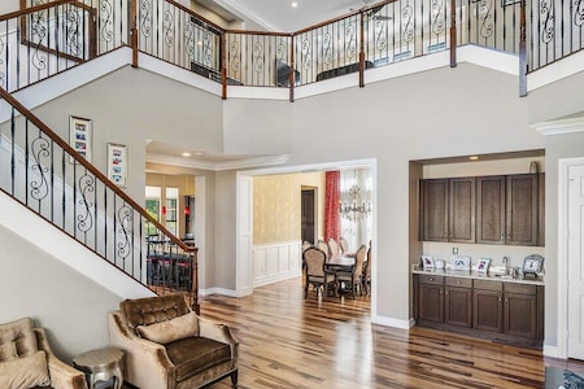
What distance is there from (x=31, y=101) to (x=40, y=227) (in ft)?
6.08

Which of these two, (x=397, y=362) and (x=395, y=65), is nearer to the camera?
(x=397, y=362)

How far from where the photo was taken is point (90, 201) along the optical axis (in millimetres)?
4586

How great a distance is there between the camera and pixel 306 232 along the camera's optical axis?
12.2 meters

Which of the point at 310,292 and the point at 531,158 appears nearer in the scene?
the point at 531,158

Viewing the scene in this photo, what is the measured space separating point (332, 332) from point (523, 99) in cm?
391

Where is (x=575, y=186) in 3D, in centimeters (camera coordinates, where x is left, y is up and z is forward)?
(-325, 7, 476)

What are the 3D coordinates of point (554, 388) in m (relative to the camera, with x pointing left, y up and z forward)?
(-1.66, -1.24, 2.50)

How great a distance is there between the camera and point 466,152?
17.8 ft

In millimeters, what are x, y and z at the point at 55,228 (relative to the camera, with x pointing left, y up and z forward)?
(2056, -297, 3080)

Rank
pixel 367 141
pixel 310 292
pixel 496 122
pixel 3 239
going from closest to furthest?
pixel 3 239
pixel 496 122
pixel 367 141
pixel 310 292

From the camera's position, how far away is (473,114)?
5396 mm

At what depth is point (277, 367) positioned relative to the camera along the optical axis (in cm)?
416

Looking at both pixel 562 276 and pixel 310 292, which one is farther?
pixel 310 292

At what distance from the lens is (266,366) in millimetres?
4188

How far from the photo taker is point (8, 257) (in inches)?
110

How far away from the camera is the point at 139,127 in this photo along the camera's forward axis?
5183mm

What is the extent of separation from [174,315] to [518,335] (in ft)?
14.7

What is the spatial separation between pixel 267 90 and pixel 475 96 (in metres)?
3.20

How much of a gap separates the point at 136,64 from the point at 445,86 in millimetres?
4242

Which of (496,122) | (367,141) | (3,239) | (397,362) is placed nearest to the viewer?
(3,239)

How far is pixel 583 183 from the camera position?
4732 millimetres

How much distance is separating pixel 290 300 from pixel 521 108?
16.1ft
